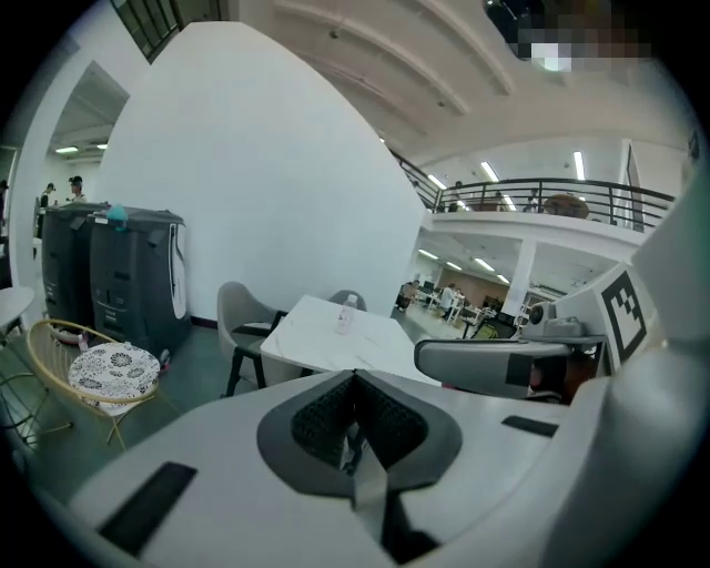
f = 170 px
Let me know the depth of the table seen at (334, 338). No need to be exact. about 0.7 m
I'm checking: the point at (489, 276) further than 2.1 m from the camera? yep
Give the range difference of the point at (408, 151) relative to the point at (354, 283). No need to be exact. about 2.7 m
